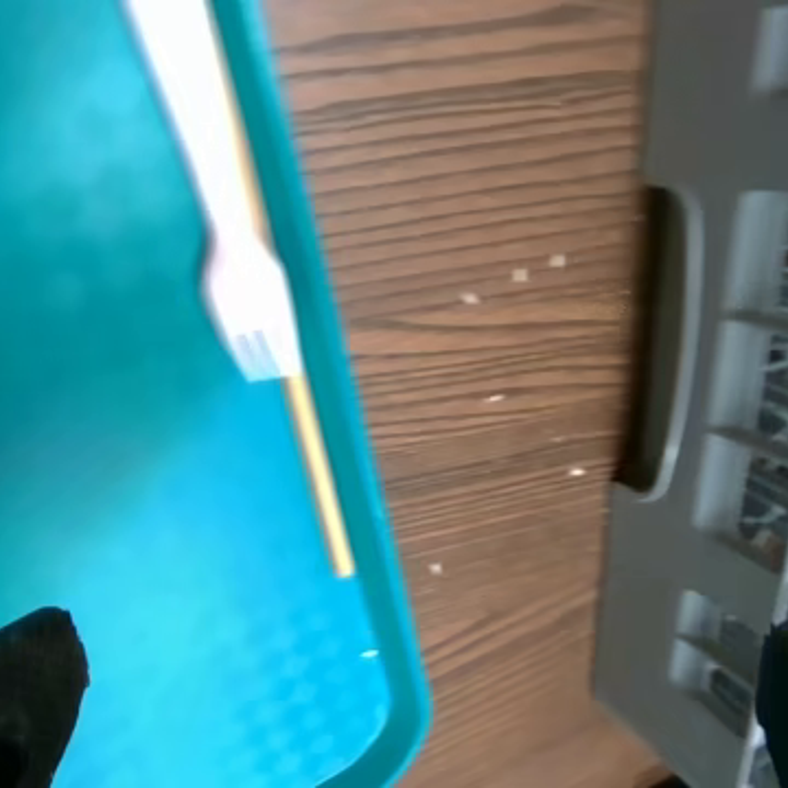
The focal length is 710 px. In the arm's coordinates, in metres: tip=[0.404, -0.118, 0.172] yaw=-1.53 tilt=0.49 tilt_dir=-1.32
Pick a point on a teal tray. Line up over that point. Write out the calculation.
Teal tray: at (9, 449)
Spot straight below the gripper: (179, 331)
Offset right in the image ≈ -0.056 m
Offset up in the image ≈ -0.033 m
Image right, in the arm's axes = (cos(yaw), sin(yaw)) = (cos(-1.53), sin(-1.53)) = (0.041, -0.999)
Image up, in the arm's axes = (-sin(yaw), cos(yaw)) = (0.999, 0.041)
Move = offset right * image right + offset up * image up = -0.056 * (0.041, -0.999) + (-0.033) * (0.999, 0.041) = (-0.035, 0.055) m
New position = tip + move = (0.404, -0.118) + (-0.035, 0.055) = (0.369, -0.063) m
Length of the move = sqrt((-0.035)^2 + 0.055^2) = 0.065 m
Lined up already (within 0.02 m)? 0.065 >= 0.02, so no
